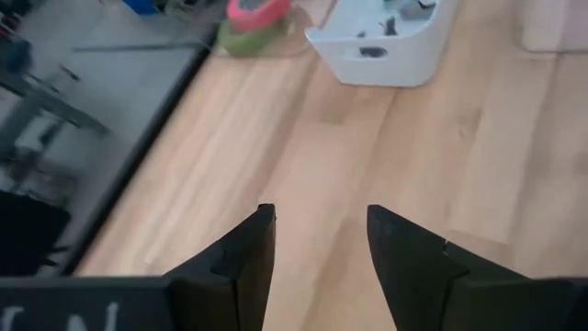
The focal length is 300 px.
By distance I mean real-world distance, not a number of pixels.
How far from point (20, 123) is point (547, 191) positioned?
2.911 meters

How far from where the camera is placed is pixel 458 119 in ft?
0.973

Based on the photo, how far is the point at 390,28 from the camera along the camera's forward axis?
36.7 cm

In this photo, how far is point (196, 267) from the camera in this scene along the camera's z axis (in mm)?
62

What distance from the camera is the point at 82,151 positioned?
2.544m

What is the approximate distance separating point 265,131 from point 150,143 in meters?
0.244

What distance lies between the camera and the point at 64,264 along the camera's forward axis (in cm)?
45.8

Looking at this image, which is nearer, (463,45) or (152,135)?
(463,45)

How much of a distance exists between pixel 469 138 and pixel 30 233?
2627mm

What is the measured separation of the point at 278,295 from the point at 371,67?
0.261 m

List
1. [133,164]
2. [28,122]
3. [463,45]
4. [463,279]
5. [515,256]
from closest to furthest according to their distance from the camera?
[463,279] < [515,256] < [463,45] < [133,164] < [28,122]

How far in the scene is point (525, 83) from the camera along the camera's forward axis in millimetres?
283

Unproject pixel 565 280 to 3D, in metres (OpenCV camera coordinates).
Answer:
(0.034, 0.014, 0.037)

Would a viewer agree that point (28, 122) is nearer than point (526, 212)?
No

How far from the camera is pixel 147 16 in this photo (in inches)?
132.86

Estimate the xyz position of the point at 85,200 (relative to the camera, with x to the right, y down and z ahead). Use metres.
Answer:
(-1.540, 0.238, 2.155)

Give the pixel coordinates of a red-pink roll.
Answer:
(258,12)

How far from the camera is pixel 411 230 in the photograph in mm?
83
